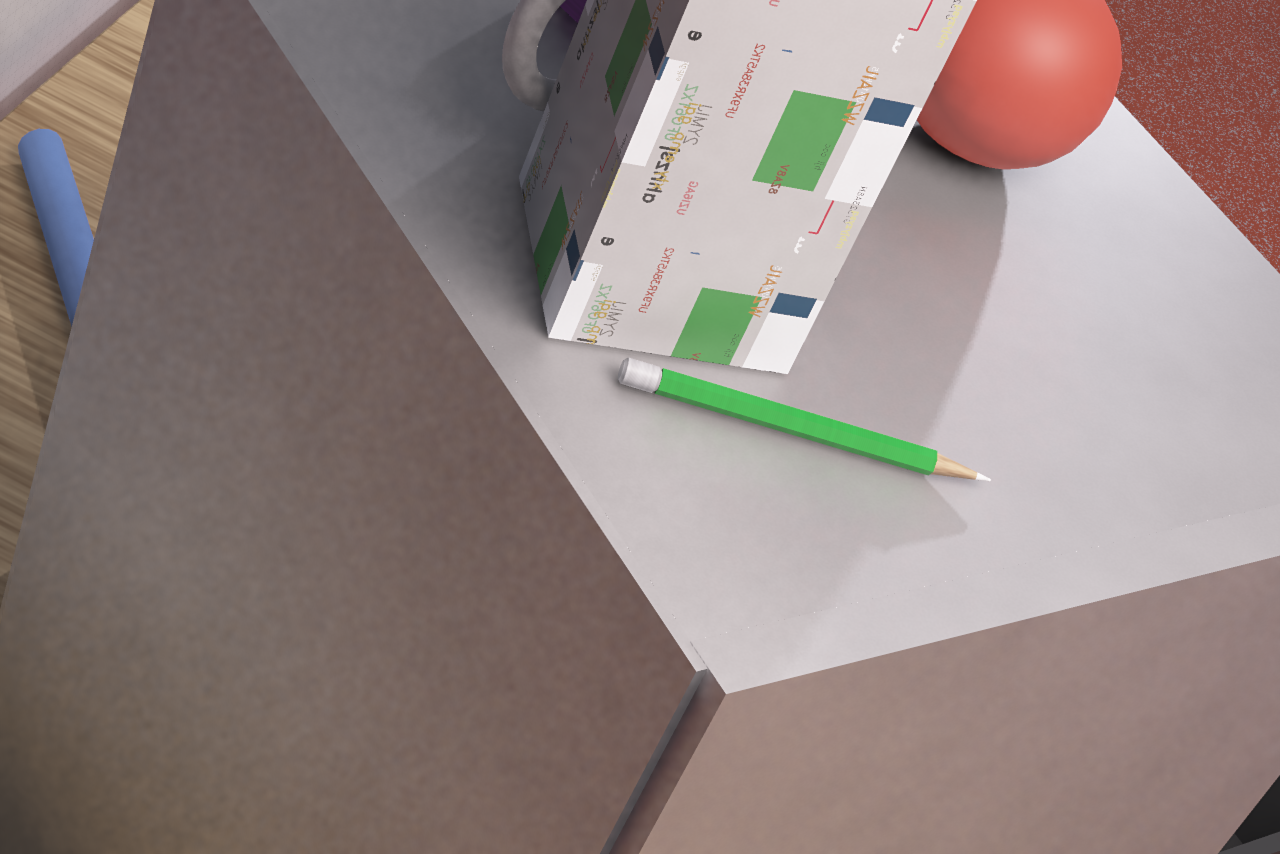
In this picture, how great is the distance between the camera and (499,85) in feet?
2.586

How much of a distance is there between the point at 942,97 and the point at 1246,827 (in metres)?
0.488

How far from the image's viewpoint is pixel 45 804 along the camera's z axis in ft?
3.309

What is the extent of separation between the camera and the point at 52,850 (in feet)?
3.312

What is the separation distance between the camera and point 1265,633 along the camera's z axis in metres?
0.787

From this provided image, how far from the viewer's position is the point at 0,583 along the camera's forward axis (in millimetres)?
1213

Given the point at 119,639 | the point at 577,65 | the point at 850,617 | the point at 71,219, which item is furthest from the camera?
the point at 71,219

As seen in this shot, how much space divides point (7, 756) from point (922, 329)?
46.4 cm

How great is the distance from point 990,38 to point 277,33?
0.222 m

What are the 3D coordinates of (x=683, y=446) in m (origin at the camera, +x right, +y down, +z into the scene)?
(0.012, 0.005, 0.693)

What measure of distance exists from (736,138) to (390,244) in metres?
0.116

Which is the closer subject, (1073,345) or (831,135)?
(831,135)

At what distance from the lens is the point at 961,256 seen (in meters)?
0.806

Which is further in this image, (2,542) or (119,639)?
(2,542)

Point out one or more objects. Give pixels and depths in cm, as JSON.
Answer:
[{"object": "pencil", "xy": [790, 420], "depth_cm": 70.8}]

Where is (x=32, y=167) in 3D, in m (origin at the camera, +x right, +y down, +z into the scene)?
(-0.336, -0.144, 1.408)

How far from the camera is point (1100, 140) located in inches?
34.91

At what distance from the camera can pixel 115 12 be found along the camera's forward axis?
1648mm
